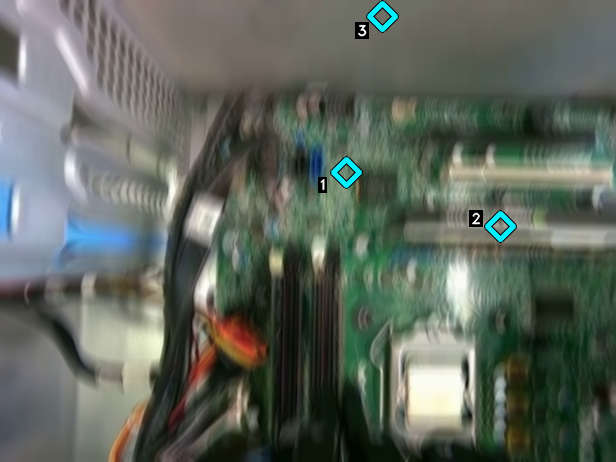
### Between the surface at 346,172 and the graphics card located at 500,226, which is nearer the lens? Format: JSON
{"estimate": "graphics card located at 500,226"}

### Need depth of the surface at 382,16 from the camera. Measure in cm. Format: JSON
{"estimate_cm": 14.0}

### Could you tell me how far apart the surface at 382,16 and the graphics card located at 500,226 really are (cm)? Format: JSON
{"estimate_cm": 8.9}

